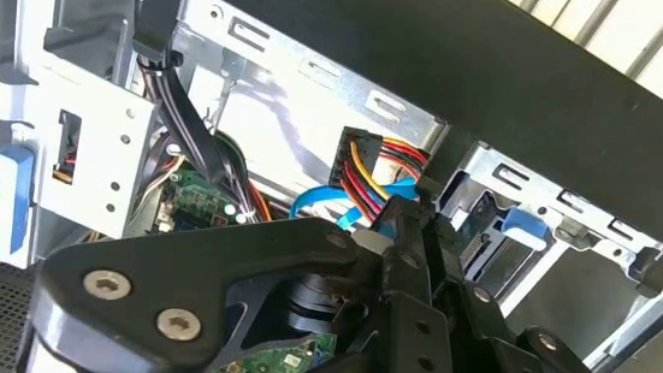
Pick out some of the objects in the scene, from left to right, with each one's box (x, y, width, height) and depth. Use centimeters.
- black cable bundle: [138, 51, 126, 172], 21.7 cm
- green circuit board: [170, 170, 66, 61], 34.3 cm

